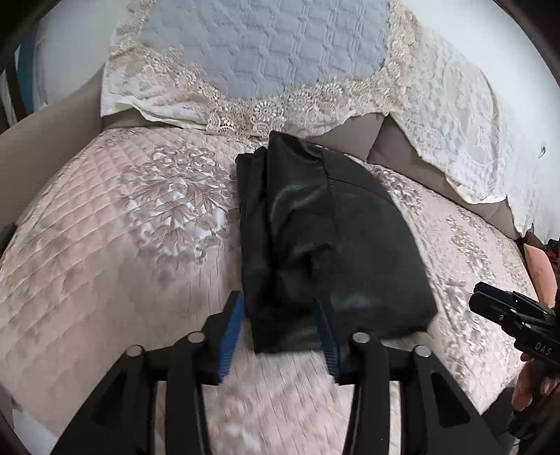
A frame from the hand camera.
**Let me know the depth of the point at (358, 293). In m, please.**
Approx. 0.143 m

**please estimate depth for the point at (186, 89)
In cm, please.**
Approx. 33.2 cm

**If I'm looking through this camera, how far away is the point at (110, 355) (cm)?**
Approx. 11.4 cm

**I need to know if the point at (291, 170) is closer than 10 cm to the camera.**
No

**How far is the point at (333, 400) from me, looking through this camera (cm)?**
Approx. 13.9 cm

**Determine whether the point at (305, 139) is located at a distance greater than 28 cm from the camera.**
Yes

